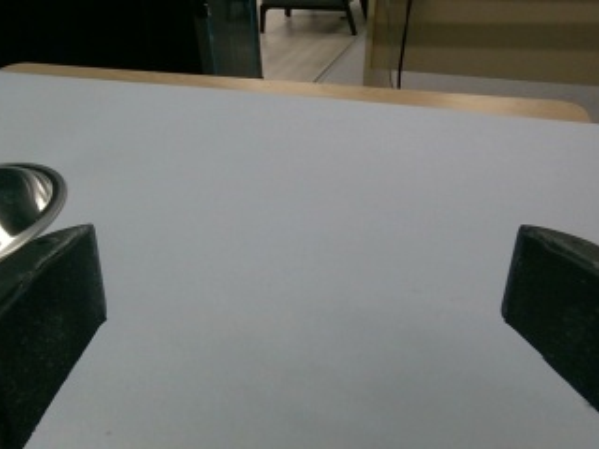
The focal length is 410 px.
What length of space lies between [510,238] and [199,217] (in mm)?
189

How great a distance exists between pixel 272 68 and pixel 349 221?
2311 millimetres

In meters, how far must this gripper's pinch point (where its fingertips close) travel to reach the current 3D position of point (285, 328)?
0.09

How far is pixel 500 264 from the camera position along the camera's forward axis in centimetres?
22.2

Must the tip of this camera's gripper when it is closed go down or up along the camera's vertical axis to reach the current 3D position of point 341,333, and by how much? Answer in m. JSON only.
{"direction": "down", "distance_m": 0.045}

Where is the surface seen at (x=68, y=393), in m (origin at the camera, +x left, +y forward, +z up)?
(0.100, 0.170, -0.073)

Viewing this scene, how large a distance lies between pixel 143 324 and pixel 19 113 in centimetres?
36.3

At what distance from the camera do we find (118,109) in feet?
1.39

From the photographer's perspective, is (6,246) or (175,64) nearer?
(6,246)

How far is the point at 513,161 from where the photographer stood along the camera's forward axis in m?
0.30

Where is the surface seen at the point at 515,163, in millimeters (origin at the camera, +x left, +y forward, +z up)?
(-157, 302, 44)

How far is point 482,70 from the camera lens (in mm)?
1344

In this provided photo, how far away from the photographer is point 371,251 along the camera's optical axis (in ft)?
0.77

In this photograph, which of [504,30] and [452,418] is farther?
[504,30]

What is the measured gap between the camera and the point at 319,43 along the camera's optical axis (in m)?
2.71

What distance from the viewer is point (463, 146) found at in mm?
325

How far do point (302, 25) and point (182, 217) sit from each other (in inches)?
130.12

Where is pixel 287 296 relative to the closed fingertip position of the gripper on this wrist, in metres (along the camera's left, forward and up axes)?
(0.010, 0.098, -0.031)

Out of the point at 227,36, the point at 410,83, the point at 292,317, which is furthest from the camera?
the point at 227,36

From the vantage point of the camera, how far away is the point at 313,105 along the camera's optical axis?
40.4cm

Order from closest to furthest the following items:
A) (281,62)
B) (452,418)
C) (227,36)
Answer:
(452,418) < (227,36) < (281,62)

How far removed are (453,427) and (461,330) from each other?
4.7 centimetres

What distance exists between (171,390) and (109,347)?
4.2 cm

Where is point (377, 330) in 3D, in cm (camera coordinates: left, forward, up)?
(-3.6, 19.3, -5.0)

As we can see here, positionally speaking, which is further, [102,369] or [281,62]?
[281,62]

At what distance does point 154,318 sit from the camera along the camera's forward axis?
0.20 m

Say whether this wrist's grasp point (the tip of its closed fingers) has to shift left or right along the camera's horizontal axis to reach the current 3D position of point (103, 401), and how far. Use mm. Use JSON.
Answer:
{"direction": "left", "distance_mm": 86}
